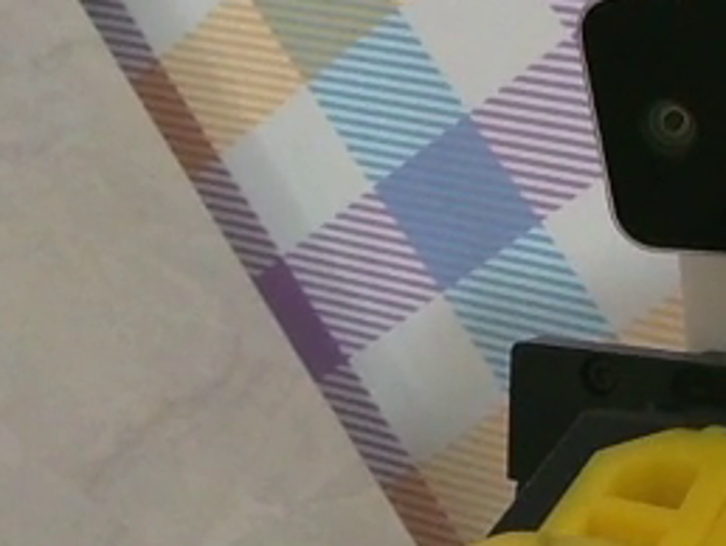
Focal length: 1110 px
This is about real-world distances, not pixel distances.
how far away is the spot at pixel (541, 294) from the spot at pixel (614, 83)
Tell me briefly. roughly 58.6 cm
Distance from the spot at pixel (496, 229) to the spot at pixel (696, 265)? Tell me briefly. Somewhere around 57.4 cm.
Is the spot at pixel (614, 83) more in the foreground than the spot at pixel (80, 353)? Write 1 for yes and 0 for no. 1
how far is the spot at pixel (80, 353) from the spot at pixel (420, 477) in real life
Tell me briefly. My estimate is 29.1 cm.
What's the range from the camera to the spot at pixel (696, 265)? Tell me briefly. Maybe 17.2 cm.
